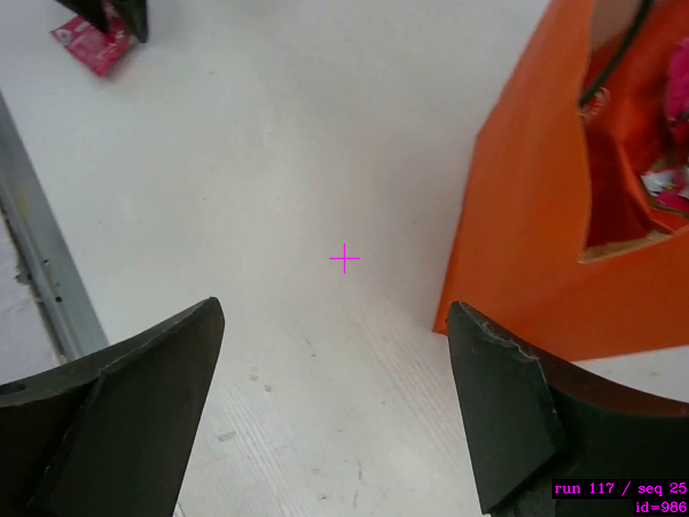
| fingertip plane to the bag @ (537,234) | 49 mm |
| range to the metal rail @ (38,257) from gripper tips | 407 mm |
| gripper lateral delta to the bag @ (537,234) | Right by 84 mm |
